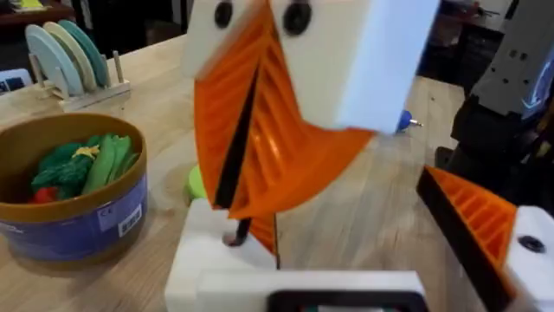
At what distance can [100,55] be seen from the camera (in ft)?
1.704

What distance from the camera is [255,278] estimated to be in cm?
10.3

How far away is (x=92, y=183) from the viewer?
0.895 feet

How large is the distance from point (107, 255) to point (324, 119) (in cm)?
27.8

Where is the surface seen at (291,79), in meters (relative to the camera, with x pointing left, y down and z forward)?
(-0.005, -0.026, 0.101)

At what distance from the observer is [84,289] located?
281 millimetres

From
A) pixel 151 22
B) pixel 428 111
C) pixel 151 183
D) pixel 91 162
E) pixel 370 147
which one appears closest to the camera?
pixel 91 162

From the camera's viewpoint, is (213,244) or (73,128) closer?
(213,244)

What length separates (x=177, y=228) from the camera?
1.145 feet

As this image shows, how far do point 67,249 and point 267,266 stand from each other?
0.713ft

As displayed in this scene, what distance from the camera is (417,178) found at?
488 mm

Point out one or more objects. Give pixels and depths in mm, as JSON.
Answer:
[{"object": "bucket", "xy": [78, 221], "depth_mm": 247}]

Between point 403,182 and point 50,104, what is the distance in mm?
580

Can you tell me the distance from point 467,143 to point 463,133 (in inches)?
0.60

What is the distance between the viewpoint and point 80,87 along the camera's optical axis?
1.668ft

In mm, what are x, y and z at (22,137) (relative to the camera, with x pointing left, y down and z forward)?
(245, -21, 307)

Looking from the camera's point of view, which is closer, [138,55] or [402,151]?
[402,151]

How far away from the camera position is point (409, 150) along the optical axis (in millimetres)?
551
